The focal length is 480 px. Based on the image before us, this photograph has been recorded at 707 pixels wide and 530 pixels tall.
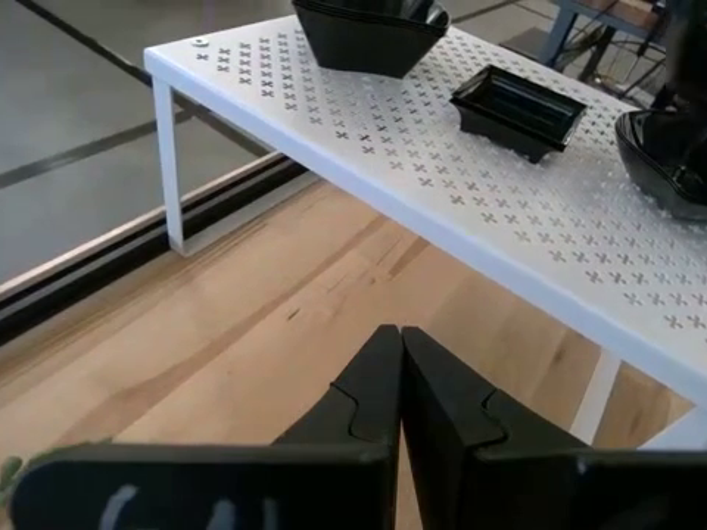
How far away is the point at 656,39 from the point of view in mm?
1352

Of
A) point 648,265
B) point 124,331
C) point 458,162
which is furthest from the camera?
point 124,331

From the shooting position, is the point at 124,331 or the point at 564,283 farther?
the point at 124,331

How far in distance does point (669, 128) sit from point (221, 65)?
0.749 ft

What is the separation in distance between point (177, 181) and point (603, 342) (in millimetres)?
259

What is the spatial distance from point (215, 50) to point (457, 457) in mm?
263

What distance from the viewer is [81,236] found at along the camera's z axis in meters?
1.435

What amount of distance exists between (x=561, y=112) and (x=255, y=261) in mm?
233

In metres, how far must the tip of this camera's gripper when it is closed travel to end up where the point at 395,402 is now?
0.041

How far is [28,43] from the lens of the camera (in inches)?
86.39

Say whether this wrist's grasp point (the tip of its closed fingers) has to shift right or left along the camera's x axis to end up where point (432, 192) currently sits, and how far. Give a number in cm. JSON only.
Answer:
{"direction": "right", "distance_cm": 2.2}

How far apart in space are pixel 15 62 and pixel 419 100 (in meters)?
2.452

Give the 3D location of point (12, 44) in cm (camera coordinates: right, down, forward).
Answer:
(-152.8, -98.8, 215.8)

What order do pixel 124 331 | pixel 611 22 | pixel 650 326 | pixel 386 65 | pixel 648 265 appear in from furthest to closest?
pixel 611 22
pixel 124 331
pixel 386 65
pixel 648 265
pixel 650 326

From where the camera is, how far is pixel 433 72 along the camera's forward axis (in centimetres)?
30.4

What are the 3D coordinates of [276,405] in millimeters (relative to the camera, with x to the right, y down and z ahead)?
(-46, 85, 288)

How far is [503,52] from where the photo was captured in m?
0.358

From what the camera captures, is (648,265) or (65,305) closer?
(648,265)

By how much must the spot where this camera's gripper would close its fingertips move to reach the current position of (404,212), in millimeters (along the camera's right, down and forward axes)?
(9, -42, 92)

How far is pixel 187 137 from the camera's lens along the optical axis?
1.843 m

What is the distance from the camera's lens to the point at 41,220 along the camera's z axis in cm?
145.7

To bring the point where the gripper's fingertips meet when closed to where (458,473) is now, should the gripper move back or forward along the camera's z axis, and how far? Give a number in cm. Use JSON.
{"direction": "back", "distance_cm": 4.5}

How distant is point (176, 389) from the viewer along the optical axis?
0.283 m

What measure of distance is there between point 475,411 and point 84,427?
26.0 centimetres

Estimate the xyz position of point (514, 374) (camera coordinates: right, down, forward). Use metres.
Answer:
(0.115, 0.078, 0.337)

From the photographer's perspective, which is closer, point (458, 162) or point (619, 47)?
point (458, 162)

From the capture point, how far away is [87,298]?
31.7 centimetres
